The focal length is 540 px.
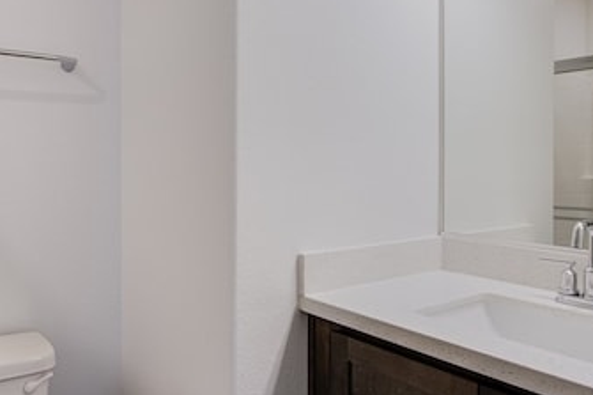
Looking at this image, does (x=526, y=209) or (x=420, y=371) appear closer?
(x=420, y=371)

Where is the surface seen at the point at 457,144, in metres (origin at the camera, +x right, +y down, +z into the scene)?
(0.47, -0.16, 1.67)

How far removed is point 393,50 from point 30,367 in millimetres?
1250

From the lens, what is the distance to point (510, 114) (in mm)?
1633

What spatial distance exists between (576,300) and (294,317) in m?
0.65

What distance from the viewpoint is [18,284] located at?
1440 mm

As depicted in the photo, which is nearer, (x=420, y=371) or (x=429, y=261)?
(x=420, y=371)

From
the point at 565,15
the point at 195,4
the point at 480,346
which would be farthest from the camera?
the point at 565,15

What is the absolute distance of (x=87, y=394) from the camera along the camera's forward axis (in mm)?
1595

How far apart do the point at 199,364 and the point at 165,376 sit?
20 cm

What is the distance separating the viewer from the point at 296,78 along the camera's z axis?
127cm

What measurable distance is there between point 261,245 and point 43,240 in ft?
2.27

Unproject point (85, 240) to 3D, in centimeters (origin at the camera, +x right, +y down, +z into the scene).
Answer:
(-64, 13, 156)

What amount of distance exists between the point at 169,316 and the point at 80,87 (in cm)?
72

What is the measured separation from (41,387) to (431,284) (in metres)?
1.04

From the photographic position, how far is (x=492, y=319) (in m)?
1.43

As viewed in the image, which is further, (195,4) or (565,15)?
(565,15)

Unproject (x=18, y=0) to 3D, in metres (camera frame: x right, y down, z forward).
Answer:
(-0.78, -0.55, 1.38)

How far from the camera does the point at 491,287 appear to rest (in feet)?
4.96

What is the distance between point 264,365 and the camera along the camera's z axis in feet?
4.14

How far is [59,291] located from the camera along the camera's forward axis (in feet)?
4.98

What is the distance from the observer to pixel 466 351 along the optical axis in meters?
1.03

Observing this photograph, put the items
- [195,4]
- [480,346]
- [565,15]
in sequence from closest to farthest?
[480,346], [195,4], [565,15]
